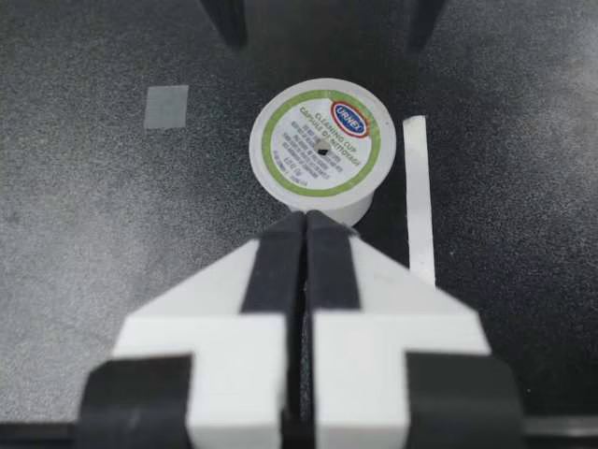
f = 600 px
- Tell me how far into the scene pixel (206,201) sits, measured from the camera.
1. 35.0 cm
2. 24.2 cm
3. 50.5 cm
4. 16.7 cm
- 2.
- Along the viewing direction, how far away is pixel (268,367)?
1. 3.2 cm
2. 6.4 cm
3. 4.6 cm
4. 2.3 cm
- 2.
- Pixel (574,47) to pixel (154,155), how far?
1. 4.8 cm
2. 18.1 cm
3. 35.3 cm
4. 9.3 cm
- 2.
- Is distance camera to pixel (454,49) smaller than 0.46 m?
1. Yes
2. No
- 1.
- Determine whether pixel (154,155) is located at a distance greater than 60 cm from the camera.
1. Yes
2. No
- 2.
